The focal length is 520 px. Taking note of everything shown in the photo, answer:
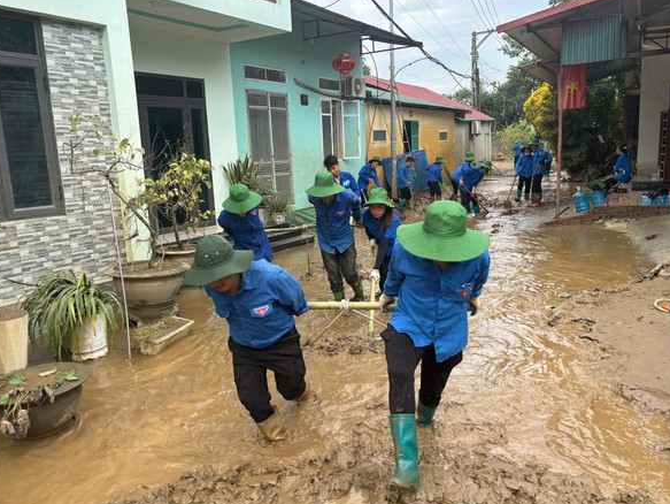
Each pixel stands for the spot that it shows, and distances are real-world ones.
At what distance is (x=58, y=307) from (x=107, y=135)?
7.82 feet

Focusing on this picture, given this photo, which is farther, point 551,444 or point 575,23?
point 575,23

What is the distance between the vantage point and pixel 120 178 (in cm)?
633

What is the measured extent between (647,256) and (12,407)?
8.35 metres

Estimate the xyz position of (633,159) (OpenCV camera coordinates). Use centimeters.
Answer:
(960, -297, 1662)

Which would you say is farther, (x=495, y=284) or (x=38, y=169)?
(x=495, y=284)

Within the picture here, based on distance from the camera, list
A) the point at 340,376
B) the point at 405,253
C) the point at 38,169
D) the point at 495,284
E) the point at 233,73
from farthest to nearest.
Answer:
the point at 233,73, the point at 495,284, the point at 38,169, the point at 340,376, the point at 405,253

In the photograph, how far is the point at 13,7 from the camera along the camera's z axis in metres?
5.13

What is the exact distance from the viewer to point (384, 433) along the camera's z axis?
3569mm

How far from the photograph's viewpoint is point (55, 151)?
5.64 metres

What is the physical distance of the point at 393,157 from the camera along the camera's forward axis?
1379cm

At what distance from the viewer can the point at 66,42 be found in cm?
572

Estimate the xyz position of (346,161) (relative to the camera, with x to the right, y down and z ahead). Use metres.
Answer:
(0.30, -2.31, 13.25)

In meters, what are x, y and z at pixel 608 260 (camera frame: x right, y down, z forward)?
(4.28, 0.13, 8.12)

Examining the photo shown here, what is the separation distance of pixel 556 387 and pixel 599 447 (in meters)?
0.87

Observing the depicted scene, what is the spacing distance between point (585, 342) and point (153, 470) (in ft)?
13.0

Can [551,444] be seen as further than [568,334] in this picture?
No

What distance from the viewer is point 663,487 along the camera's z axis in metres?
2.89

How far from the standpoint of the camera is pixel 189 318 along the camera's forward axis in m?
6.30

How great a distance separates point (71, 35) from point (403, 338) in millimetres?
5233

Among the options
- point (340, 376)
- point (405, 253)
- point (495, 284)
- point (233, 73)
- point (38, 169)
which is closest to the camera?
point (405, 253)

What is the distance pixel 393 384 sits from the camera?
287cm

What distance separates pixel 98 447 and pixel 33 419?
46 centimetres
